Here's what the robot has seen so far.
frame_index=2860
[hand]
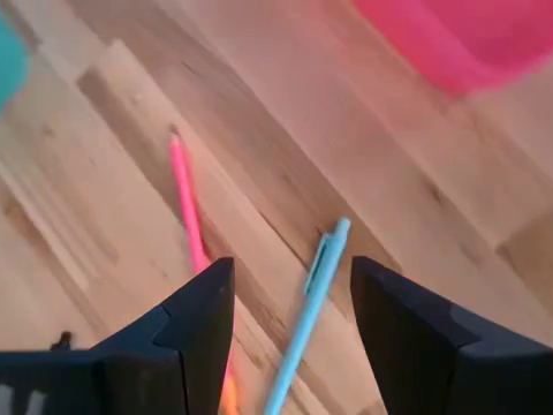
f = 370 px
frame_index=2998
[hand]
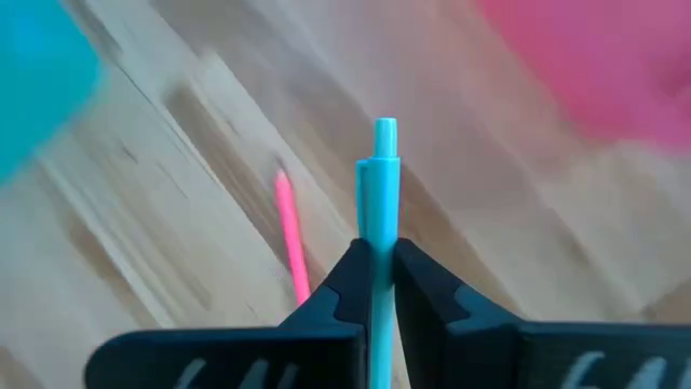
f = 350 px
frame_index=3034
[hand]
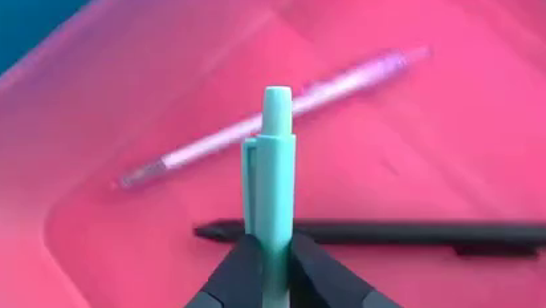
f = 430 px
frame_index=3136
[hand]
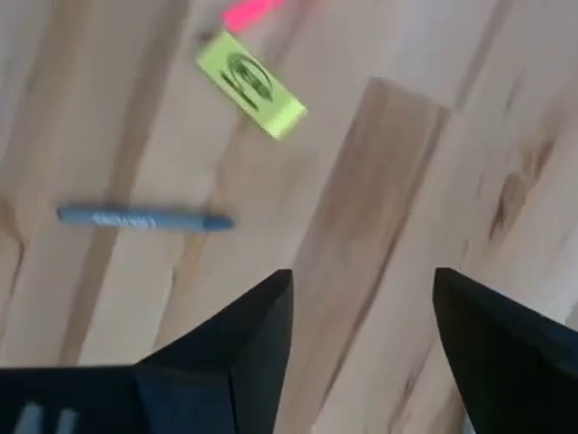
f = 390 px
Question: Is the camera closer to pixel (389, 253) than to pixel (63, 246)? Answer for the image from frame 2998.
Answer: yes

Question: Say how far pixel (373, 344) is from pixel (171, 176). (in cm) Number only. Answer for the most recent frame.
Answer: 12.9

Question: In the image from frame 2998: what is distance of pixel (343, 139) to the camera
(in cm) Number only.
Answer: 19.0

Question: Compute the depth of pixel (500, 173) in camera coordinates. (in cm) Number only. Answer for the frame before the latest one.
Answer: 18.4

